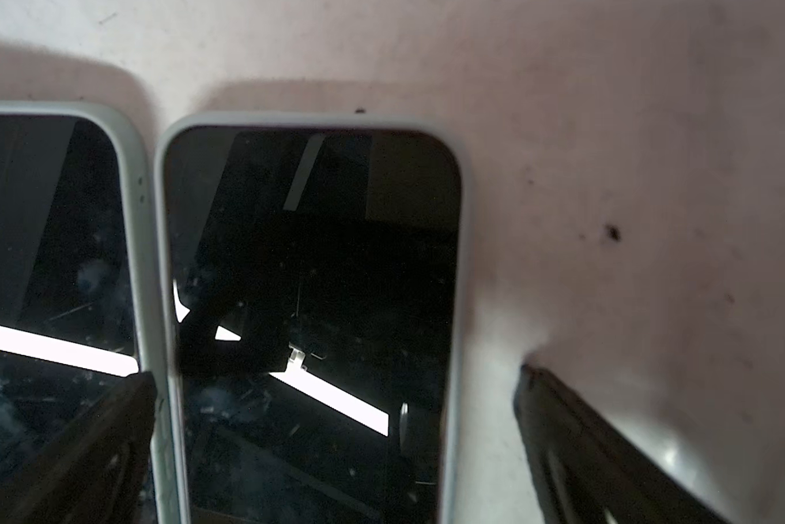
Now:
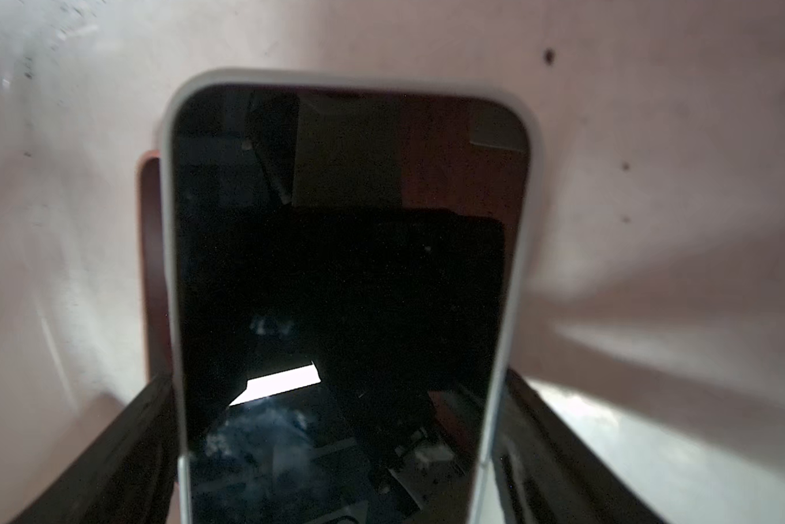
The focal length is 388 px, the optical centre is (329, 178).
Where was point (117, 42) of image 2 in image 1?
out of view
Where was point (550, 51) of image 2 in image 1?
[376, 96]
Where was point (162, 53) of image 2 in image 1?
out of view
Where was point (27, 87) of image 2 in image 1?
out of view
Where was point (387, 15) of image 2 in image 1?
[240, 21]
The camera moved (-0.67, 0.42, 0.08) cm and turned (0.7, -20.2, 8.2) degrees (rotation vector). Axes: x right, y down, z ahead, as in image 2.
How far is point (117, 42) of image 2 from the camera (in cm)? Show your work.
Match in image 1: out of view, so can't triangulate
Estimated depth ≈ 14.9 cm
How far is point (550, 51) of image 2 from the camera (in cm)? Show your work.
Match in image 1: (376, 96)
Lens distortion: small
Without the rotation = (376, 96) rotated by (-0.7, 20.2, -8.2) degrees = (513, 75)
Shift in x = 513 - 550 = -37 px
Pixels from centre = 513 - 329 = 184 px
Depth = (focal length * move right - pixels from centre * move ahead) / shift = (388 * (-0.67) - 184 * 0.08) / (-37) = (-259.96 - 14.72) / (-37) = -274.68 / (-37) = 7.4 cm
